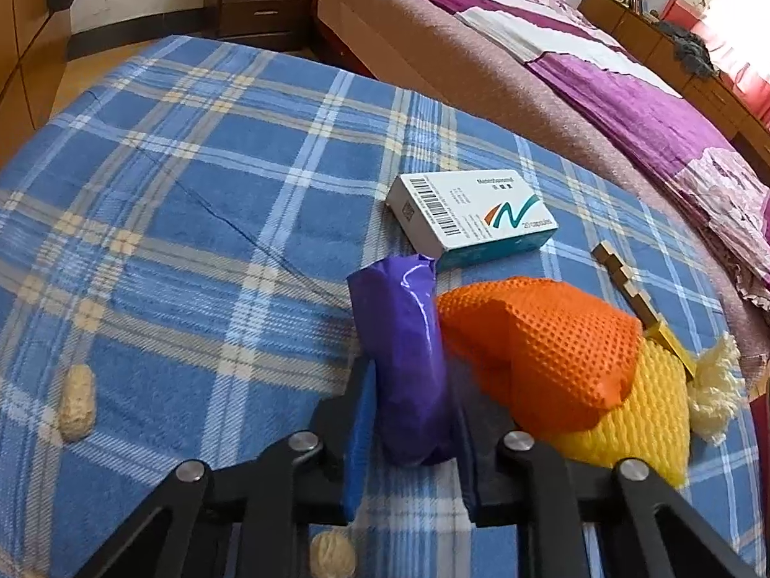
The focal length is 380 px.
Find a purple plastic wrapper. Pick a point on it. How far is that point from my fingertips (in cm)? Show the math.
Where the fingertips would meet: pixel (415, 371), depth ≈ 13.1 cm
Purple plastic wrapper: pixel (406, 352), depth ≈ 11.6 cm
Forward = object depth - fingertip depth = 11.6 - 13.1 = -1.5 cm
Right of the fingertips ≈ -0.3 cm
Down from the fingertips ≈ -1.0 cm
Distance = √(forward² + right² + down²) = √((-1.5)² + (-0.3)² + (-1.0)²) = 1.8 cm
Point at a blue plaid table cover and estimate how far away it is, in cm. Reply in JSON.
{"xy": [173, 209], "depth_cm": 15.0}
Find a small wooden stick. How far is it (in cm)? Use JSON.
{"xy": [626, 284], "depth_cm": 23.4}
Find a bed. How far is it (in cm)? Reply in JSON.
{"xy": [545, 66], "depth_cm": 77.2}
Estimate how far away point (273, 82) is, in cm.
23.3
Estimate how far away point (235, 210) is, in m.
0.163
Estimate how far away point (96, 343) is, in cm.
10.4
